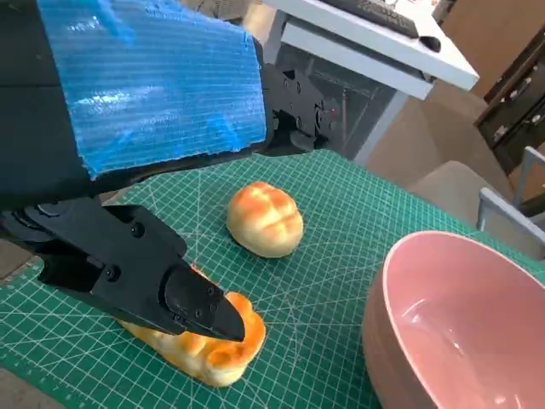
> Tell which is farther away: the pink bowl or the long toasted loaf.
the pink bowl
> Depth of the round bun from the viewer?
around 306 mm
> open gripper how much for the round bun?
around 79 mm
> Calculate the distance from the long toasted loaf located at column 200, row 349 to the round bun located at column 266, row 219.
around 129 mm
